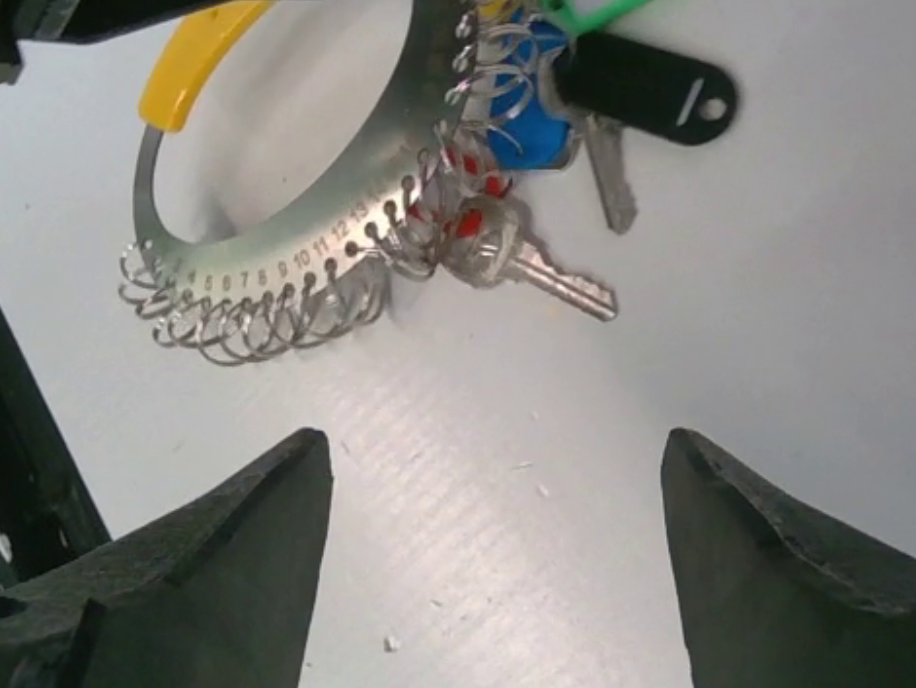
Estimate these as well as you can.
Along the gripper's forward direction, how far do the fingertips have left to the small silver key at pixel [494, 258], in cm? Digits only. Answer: 8.4
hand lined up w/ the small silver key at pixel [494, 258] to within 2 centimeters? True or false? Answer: False
